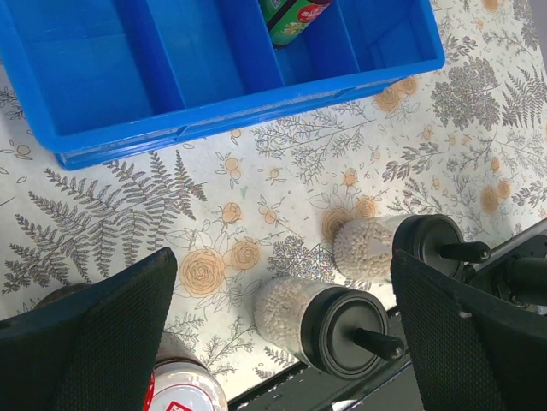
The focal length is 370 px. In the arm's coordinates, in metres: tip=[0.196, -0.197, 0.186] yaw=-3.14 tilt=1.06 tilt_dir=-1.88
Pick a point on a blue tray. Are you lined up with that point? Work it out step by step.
Blue tray: pixel (143, 74)
Going straight down, the gripper lands at: (184, 252)
Error right in the picture ≈ -0.041 m
Error up in the picture ≈ 0.143 m
Picture right, in the arm's axes = (cos(yaw), sin(yaw)) = (cos(-3.14), sin(-3.14)) = (-1.000, -0.002)
Picture up, in the arm's axes = (-sin(yaw), cos(yaw)) = (0.002, -1.000)
Move = error right × picture right + error up × picture up = -0.041 × (-1.000, -0.002) + 0.143 × (0.002, -1.000) = (0.041, -0.143) m
Goal = tip + move = (0.196, -0.197) + (0.041, -0.143) = (0.237, -0.340) m
Length of the move = √(0.041² + (-0.143)²) = 0.149 m
Lined up (within 0.02 m)? 0.149 ≥ 0.02, so no
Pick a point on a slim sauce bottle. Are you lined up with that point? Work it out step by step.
Slim sauce bottle: pixel (294, 19)
Going straight down, the gripper lands at: (184, 252)
Error right in the picture ≈ 0.066 m
Error up in the picture ≈ 0.190 m
Picture right, in the arm's axes = (cos(yaw), sin(yaw)) = (cos(-3.14), sin(-3.14)) = (-1.000, -0.002)
Picture up, in the arm's axes = (-sin(yaw), cos(yaw)) = (0.002, -1.000)
Move = error right × picture right + error up × picture up = 0.066 × (-1.000, -0.002) + 0.190 × (0.002, -1.000) = (-0.066, -0.190) m
Goal = tip + move = (0.196, -0.197) + (-0.066, -0.190) = (0.130, -0.387) m
Length of the move = √((-0.066)² + (-0.190)²) = 0.201 m
Lined up (within 0.02 m)? 0.201 ≥ 0.02, so no
